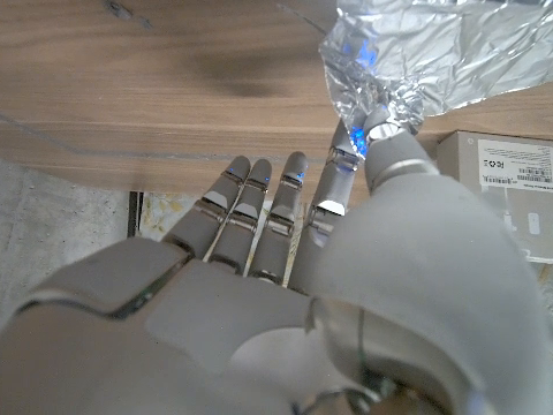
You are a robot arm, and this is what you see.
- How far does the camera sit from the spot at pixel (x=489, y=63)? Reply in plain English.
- About 10.6 cm from the camera.
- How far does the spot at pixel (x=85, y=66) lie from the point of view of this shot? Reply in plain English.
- Its depth is about 20.5 cm.
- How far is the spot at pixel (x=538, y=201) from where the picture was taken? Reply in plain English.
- Its depth is about 21.6 cm.
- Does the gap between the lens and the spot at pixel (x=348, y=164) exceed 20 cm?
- no
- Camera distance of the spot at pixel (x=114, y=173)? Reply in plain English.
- The spot at pixel (x=114, y=173) sits about 51.3 cm away.
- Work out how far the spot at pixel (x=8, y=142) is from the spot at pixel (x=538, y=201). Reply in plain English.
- About 65.8 cm, straight-line.
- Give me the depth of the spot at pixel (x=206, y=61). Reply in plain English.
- Roughly 18.5 cm.
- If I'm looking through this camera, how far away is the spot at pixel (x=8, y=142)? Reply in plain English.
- 39.7 cm or so.
